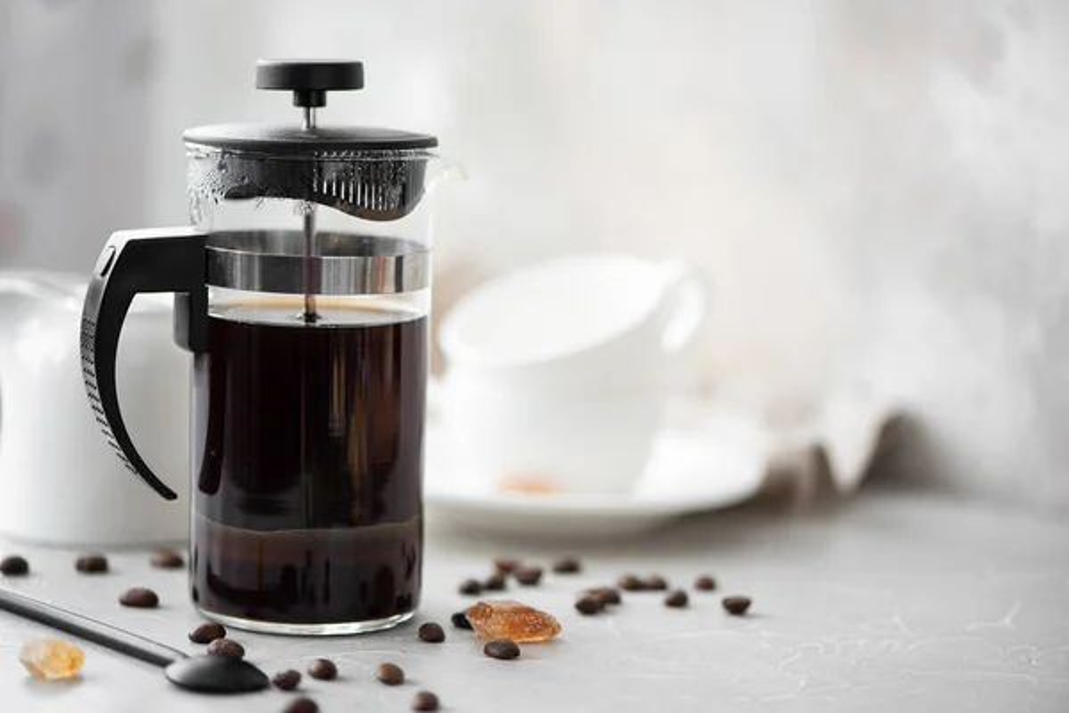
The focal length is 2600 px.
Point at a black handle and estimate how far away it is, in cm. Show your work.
Pixel: (114, 303)
Edge pixels: (122, 460), (161, 229)
Span in the image = sqrt((161 - 122)^2 + (460 - 229)^2) = 234 px
Real span ≈ 7.6 cm
Depth = focal length * real span / span in the image = 2600 * 7.6 / 234 = 84.4 cm
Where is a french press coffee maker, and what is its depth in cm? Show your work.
Pixel: (291, 360)
Edge pixels: (280, 61), (301, 633)
Span in the image = sqrt((301 - 280)^2 + (633 - 61)^2) = 572 px
Real span ≈ 18.7 cm
Depth = focal length * real span / span in the image = 2600 * 18.7 / 572 = 85.0 cm
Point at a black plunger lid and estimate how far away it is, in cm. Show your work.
Pixel: (307, 98)
Edge pixels: (189, 129), (437, 139)
Span in the image = sqrt((437 - 189)^2 + (139 - 129)^2) = 248 px
Real span ≈ 8.0 cm
Depth = focal length * real span / span in the image = 2600 * 8.0 / 248 = 83.9 cm
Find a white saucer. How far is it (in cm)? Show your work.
Pixel: (645, 508)
Edge pixels: (428, 508), (763, 469)
Span in the image = sqrt((763 - 428)^2 + (508 - 469)^2) = 337 px
Real span ≈ 13.3 cm
Depth = focal length * real span / span in the image = 2600 * 13.3 / 337 = 102.6 cm
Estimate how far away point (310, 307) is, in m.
0.86
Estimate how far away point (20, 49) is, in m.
1.29
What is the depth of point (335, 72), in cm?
83.7
